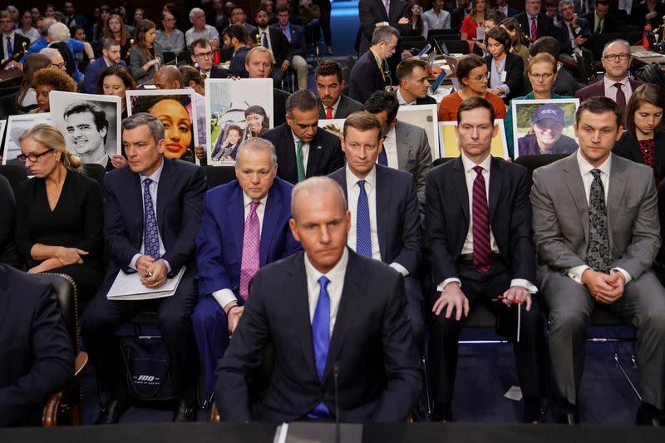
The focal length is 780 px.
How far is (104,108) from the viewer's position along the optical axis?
218 inches

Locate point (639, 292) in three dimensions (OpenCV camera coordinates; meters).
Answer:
(1.51, 0.35, 3.80)

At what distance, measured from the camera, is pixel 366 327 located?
8.79 ft

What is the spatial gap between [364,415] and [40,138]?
8.74ft

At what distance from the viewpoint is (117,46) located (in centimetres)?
850

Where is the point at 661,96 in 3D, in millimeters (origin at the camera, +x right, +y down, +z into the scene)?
(1994, -756, 4703)

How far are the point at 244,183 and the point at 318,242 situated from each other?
1498mm

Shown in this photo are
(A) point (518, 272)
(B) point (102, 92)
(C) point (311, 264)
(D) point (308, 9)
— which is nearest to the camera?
(C) point (311, 264)

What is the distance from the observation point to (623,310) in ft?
12.6

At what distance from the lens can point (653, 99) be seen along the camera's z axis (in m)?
4.68

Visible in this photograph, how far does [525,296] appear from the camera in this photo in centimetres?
382

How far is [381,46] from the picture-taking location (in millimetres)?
7465

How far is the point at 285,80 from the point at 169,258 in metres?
7.09

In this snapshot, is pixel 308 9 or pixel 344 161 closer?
pixel 344 161

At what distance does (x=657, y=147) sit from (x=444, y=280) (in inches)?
70.7

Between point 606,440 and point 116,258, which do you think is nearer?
point 606,440

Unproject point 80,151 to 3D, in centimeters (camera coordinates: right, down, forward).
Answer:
(-177, -49, 543)

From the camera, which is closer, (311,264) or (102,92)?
(311,264)

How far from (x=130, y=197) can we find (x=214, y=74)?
167 inches

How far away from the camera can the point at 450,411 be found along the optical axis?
3.79 metres

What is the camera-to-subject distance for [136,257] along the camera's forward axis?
4.18 m

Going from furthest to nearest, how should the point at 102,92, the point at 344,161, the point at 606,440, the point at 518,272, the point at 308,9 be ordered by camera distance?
the point at 308,9
the point at 102,92
the point at 344,161
the point at 518,272
the point at 606,440

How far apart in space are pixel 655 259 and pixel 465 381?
123 cm
